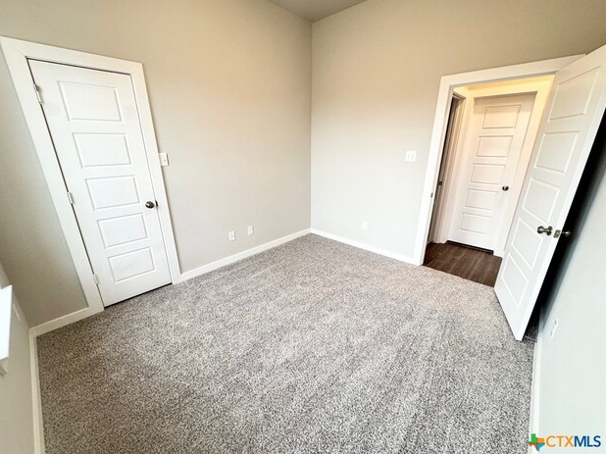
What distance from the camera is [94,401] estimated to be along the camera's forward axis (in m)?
1.40

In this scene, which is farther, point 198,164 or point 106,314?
point 198,164

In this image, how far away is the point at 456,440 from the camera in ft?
4.00

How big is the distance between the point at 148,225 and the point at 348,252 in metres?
2.45

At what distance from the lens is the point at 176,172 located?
2432 mm

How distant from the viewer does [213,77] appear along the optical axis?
252cm

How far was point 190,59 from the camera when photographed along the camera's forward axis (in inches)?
91.8

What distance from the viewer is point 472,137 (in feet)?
11.4

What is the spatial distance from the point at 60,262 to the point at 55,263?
0.09 ft

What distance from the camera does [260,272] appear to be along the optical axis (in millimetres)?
2883

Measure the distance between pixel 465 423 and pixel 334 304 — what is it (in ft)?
3.91

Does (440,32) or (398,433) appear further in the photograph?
(440,32)

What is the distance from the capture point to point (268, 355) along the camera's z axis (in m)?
1.73

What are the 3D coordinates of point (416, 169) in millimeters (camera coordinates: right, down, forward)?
(1329, -676, 2835)

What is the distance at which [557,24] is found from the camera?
188 cm

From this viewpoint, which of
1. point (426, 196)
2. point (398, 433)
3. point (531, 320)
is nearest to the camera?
point (398, 433)

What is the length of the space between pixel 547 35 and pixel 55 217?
4.12m

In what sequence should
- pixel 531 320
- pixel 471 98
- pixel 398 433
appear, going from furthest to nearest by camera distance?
pixel 471 98 → pixel 531 320 → pixel 398 433

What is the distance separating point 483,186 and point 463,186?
0.82ft

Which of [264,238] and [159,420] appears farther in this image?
[264,238]

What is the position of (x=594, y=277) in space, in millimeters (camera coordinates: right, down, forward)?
(1413, 244, 1169)

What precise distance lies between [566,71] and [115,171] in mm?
3634

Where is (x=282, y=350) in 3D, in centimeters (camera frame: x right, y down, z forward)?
(-15, 91, 177)
